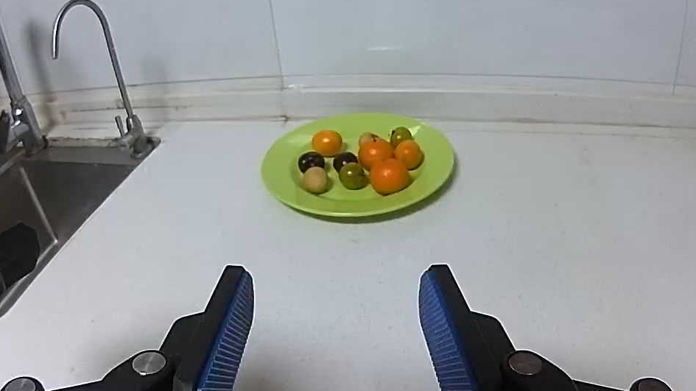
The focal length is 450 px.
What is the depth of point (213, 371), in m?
0.079
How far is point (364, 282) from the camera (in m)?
0.373
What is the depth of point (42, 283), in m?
0.391
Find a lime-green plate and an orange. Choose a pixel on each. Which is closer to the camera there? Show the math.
Lime-green plate: at (282, 177), depth ≈ 50.1 cm
Orange: at (388, 177), depth ≈ 45.2 cm
Depths: 45.2 < 50.1
Closer: orange
